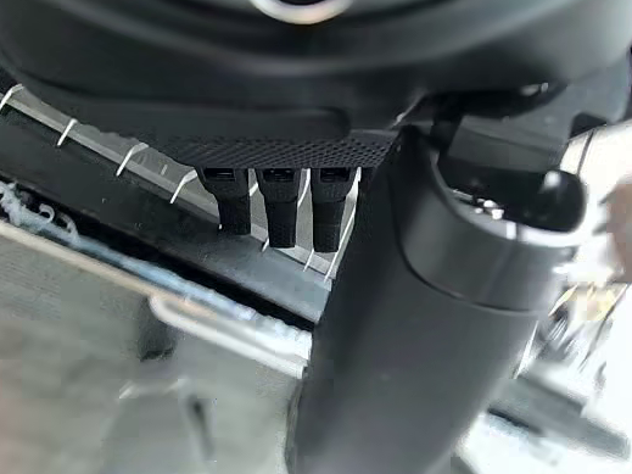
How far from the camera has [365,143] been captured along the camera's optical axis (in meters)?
0.079

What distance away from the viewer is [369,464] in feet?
0.311

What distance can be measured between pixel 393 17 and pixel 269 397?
0.785m

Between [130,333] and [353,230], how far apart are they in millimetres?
688

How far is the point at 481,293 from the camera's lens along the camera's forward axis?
59mm

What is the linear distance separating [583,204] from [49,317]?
748 millimetres

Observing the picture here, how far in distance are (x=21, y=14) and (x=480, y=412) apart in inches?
3.94

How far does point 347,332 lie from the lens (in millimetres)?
76

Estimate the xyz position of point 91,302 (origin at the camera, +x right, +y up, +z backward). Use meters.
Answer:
(-0.385, -0.113, -0.631)

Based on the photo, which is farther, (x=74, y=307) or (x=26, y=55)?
(x=74, y=307)

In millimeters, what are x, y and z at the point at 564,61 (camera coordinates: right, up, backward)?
(32, 23, -48)

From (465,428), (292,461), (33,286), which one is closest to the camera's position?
(465,428)

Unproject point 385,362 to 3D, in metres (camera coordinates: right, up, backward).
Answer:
(0.014, -0.025, -0.074)

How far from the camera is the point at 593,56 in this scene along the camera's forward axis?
0.049 metres

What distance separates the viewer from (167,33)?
46 mm

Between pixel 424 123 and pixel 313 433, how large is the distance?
0.081 m

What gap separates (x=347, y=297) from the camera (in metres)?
0.075

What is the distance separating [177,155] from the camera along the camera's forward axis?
0.086m

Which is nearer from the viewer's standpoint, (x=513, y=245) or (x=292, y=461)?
(x=513, y=245)

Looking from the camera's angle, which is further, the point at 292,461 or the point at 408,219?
the point at 292,461

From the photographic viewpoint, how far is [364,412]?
0.084 meters

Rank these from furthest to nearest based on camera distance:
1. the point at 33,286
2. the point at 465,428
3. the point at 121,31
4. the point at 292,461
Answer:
the point at 33,286 → the point at 292,461 → the point at 465,428 → the point at 121,31

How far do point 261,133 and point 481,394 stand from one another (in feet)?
0.211
